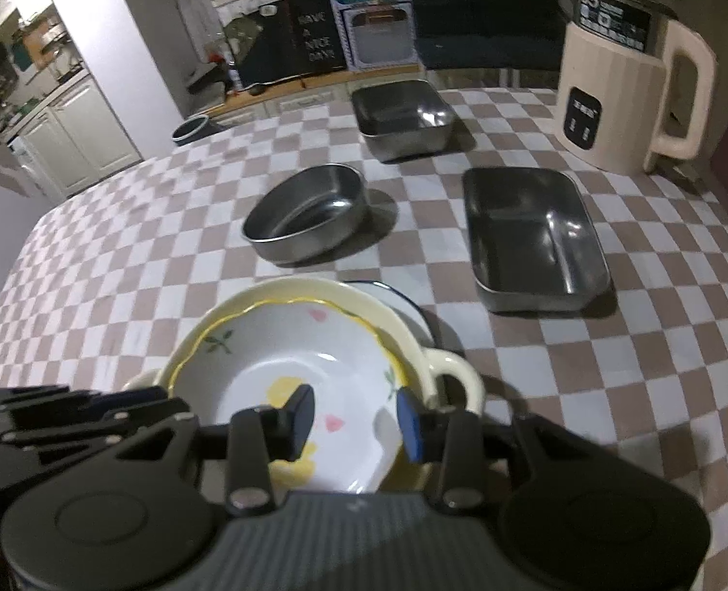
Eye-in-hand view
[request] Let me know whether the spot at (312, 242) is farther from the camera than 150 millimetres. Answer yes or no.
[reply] yes
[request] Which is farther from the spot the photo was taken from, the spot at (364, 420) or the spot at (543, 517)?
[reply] the spot at (364, 420)
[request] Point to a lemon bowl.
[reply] (284, 365)
